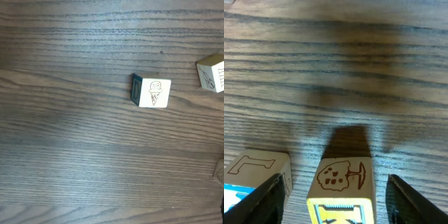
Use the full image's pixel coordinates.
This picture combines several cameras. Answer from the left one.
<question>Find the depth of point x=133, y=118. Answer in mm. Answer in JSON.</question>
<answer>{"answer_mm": 265}</answer>
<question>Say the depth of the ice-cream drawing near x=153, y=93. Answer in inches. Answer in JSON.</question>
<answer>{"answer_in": 8.9}</answer>
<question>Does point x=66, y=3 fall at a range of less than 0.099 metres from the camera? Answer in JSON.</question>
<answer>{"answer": false}</answer>
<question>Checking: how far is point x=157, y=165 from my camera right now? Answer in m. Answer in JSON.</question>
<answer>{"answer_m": 0.293}</answer>
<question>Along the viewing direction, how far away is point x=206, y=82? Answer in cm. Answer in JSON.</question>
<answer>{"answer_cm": 25.6}</answer>
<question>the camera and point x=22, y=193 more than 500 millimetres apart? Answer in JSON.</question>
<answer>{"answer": false}</answer>
